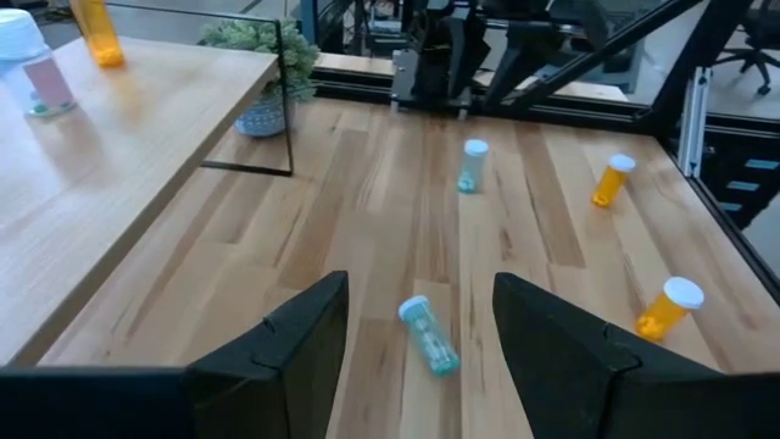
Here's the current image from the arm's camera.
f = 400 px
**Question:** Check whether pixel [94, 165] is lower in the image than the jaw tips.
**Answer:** No.

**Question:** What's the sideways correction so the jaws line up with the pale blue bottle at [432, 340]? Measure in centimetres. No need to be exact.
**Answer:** Lining my fingers up with the pale blue bottle at [432, 340] takes a sideways move of 2 cm to the right.

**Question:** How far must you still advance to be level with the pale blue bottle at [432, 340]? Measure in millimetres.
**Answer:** The approach-axis offset between the TCP and the pale blue bottle at [432, 340] is 173 mm.

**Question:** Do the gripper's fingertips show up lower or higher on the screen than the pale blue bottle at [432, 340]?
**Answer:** The gripper's fingertips are higher in the picture.

